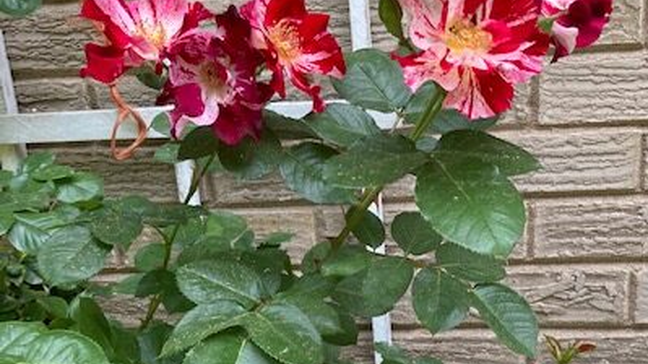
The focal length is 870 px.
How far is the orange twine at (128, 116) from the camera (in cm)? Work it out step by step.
Edge pixels: (116, 85), (117, 160)
Physical size ≈ 6.8 cm
Size in the image = √((117 − 116)² + (160 − 85)²) = 75 px
Depth = focal length × physical size / size in the image = 870 × 6.8 / 75 = 78.9 cm
